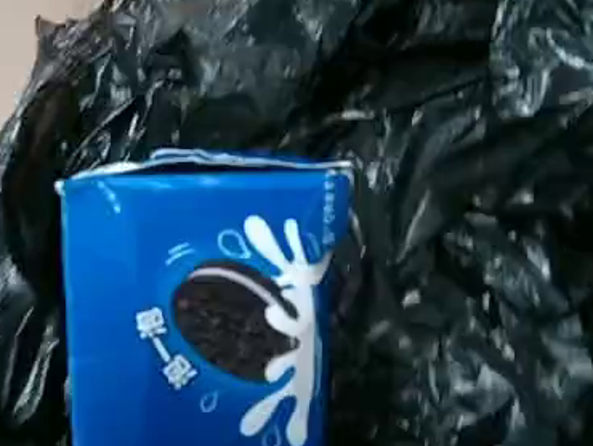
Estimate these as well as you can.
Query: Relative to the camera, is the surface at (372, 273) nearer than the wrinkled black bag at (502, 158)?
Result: No
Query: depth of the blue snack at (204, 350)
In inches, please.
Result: About 3.5 inches.
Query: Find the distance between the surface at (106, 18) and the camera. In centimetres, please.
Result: Roughly 25.5 centimetres from the viewpoint.
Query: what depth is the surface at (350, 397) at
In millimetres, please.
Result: 241 millimetres.
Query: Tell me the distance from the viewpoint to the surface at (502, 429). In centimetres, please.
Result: I'd estimate 20.8 centimetres.
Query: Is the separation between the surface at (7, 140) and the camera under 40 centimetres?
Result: Yes
